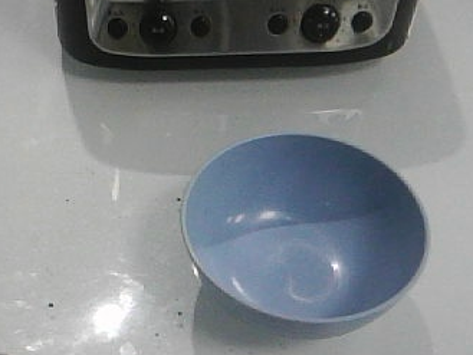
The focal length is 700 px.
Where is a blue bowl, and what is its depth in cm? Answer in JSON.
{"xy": [302, 226], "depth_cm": 45.0}
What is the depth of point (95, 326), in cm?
41.8
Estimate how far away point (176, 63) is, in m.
0.528
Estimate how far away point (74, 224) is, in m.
0.465
